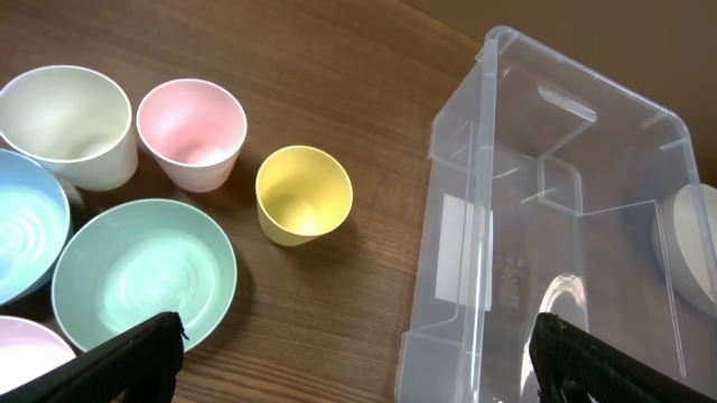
Operator: If the gripper visits the yellow cup at (x=305, y=194) and then comes home, is the homeward part of the trip rightward as seen from the wrist camera?
Robot: Yes.
Operator: Scanning the photo from top to bottom, do you reach the pink cup at (x=191, y=113) before the yellow cup at (x=305, y=194)?
Robot: Yes.
Operator: Suppose the arm on whichever side of the frame is closer handles the pink cup at (x=191, y=113). Is that the right-side arm?
Robot: No.
Operator: If you covered the left half of this photo with your hand, would most of the pink cup at (x=191, y=113) still be visible?
Robot: No.
Operator: If the camera panned right, would the light blue bowl at (x=36, y=225)'s distance from the centre of the view grow?
Robot: Yes.
Operator: If I pad the canvas so the light blue bowl at (x=36, y=225) ends up centred, which side needs no padding, left or right?
Robot: Right.
